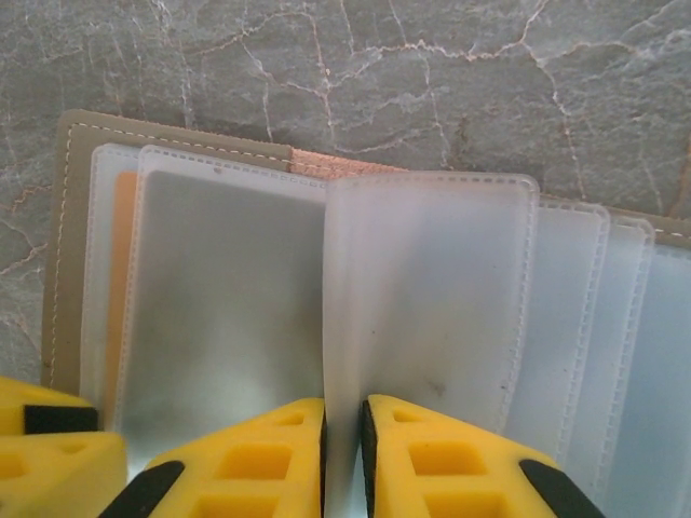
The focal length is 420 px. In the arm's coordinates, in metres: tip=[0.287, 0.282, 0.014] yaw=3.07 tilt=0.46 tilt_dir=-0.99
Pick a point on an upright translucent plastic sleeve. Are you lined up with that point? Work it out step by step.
Upright translucent plastic sleeve: pixel (431, 292)
Spot straight below the gripper: (351, 414)
Gap right in the picture ≈ 0.017 m
Gap up in the picture ≈ 0.028 m
Picture right, in the arm's axes = (cos(yaw), sin(yaw)) = (cos(3.07), sin(3.07)) = (-0.997, 0.072)
Picture up, in the arm's axes = (-sin(yaw), cos(yaw)) = (-0.072, -0.997)
Move = gap right · picture right + gap up · picture up = 0.017 · (-0.997, 0.072) + 0.028 · (-0.072, -0.997) = (-0.019, -0.027) m
New position = tip + move = (0.287, 0.282) + (-0.019, -0.027) = (0.268, 0.255) m
Distance to move = √((-0.019)² + (-0.027)²) = 0.033 m
Lined up (within 0.02 m)? 0.033 ≥ 0.02, so no
